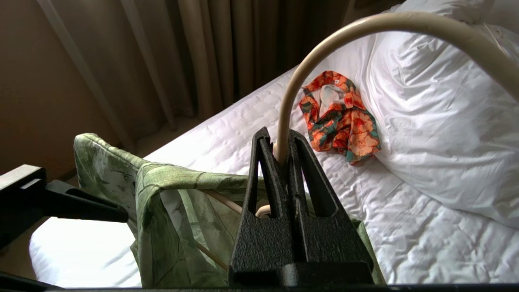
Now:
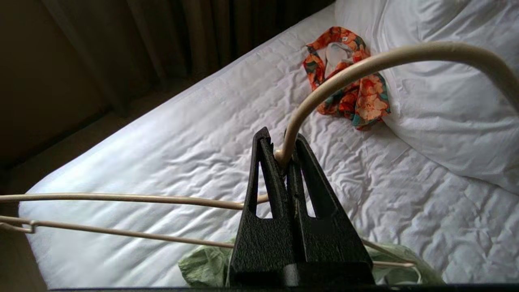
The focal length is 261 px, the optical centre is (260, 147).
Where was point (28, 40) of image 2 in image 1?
[51, 86]
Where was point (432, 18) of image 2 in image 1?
[412, 64]
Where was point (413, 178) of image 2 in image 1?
[407, 211]
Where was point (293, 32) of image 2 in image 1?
[290, 76]
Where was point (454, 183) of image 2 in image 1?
[447, 217]
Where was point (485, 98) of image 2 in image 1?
[466, 135]
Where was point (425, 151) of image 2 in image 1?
[417, 185]
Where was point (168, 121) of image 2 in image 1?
[173, 159]
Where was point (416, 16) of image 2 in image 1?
[397, 63]
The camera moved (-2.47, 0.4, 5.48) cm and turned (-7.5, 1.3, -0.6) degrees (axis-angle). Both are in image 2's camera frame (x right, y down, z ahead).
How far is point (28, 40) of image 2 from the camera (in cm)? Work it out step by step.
Match in image 1: (51, 86)
Lens distortion: small
With the camera's turn undone = (51, 86) rotated by (7.5, -1.3, 0.6) degrees = (33, 45)
Shift in x = 33 - 28 = 5 px, too small to triangulate
Depth ≈ 127.8 cm
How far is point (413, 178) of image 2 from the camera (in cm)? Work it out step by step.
Match in image 1: (407, 211)
Lens distortion: small
With the camera's turn undone = (407, 211) rotated by (7.5, -1.3, 0.6) degrees = (396, 177)
Shift in x = 396 - 413 = -17 px
Pixels from centre = 396 - 260 = 136 px
Depth = (focal length * move right - pixels from centre * move ahead) / shift = (261 * (-2.47) - 136 * 5.48) / (-17) = (-644.67 - 745.28) / (-17) = -1389.95 / (-17) = 81.8 cm
